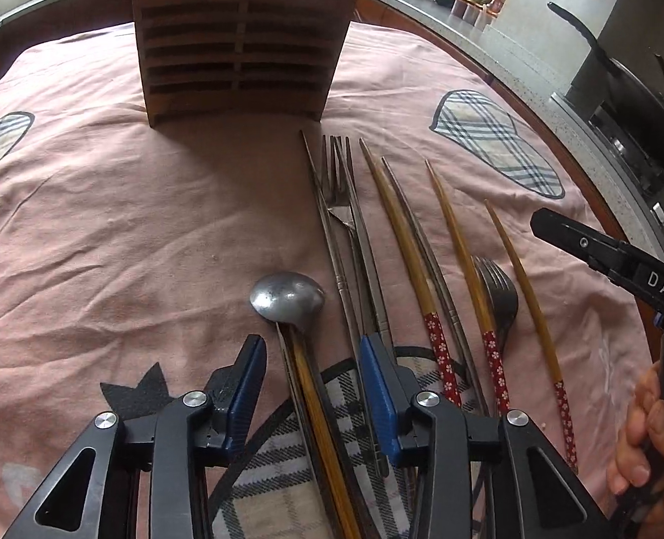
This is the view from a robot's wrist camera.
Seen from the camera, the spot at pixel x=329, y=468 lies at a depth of 11.1 cm.
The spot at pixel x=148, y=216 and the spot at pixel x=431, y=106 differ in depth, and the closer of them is the spot at pixel x=148, y=216.
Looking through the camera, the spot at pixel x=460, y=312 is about 16.8 cm away.
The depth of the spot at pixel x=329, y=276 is 15.9 cm.
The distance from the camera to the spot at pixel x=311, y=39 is 16.9 cm.
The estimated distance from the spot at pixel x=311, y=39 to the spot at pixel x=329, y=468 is 24.8 cm.
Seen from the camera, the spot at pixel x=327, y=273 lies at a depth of 16.0 cm.
